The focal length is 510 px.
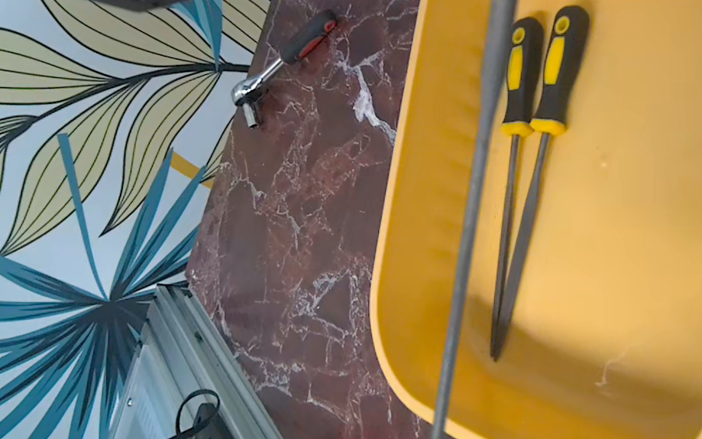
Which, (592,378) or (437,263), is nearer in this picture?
(592,378)

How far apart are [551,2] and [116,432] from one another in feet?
2.304

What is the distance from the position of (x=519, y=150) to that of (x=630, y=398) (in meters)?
0.130

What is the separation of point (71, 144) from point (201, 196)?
15.0cm

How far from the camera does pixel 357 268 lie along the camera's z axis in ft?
1.246

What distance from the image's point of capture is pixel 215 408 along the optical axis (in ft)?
1.622

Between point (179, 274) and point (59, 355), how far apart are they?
15.4cm

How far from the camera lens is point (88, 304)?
25.84 inches

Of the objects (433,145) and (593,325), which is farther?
(433,145)

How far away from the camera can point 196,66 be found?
62.1 centimetres

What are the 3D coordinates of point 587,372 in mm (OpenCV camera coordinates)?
(111, 66, 228)

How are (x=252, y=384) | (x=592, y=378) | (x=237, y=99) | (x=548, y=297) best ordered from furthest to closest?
(x=237, y=99), (x=252, y=384), (x=548, y=297), (x=592, y=378)

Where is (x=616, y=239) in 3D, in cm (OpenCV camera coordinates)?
(12.4, 0.9, 22.6)

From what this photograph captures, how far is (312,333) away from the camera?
1.355 ft

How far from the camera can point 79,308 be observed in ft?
2.144

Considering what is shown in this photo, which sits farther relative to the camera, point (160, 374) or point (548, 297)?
point (160, 374)

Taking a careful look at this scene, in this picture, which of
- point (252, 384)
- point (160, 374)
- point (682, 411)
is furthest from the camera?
point (160, 374)

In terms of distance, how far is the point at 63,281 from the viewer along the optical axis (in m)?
0.634

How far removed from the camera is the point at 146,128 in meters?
0.618

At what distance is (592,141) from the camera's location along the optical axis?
24.3cm

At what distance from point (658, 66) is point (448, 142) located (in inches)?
4.27

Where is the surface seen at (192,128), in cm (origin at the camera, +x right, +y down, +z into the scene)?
(-18.4, -10.1, 64.3)

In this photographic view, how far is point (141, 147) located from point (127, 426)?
1.064 feet
